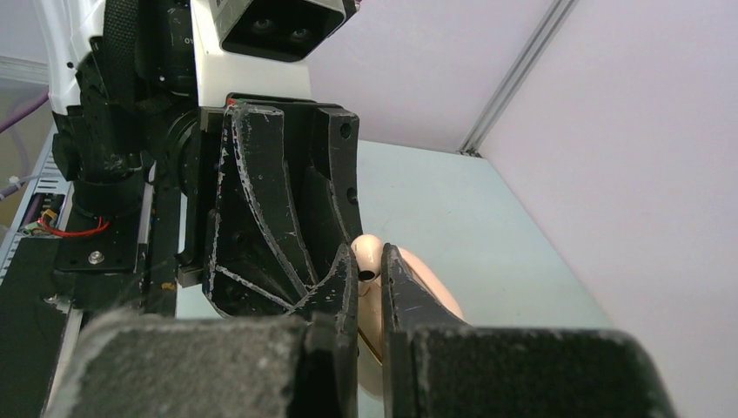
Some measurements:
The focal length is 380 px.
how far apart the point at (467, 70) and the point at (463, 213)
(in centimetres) The direct distance between the point at (467, 70) and the point at (463, 213) works out to 34.2 centimetres.
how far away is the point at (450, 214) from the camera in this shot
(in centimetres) From where the picture was taken, the point at (450, 214) is about 72.8 centimetres away.
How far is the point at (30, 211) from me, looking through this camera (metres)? Along the camera's viewing axis, the point at (30, 211) is 0.418 metres out.
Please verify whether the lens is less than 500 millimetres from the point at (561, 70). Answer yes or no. No.
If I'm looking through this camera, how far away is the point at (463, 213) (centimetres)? From where the picture was taken, the point at (463, 213) is about 74.4 centimetres away.
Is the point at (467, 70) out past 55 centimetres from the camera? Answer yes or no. Yes.
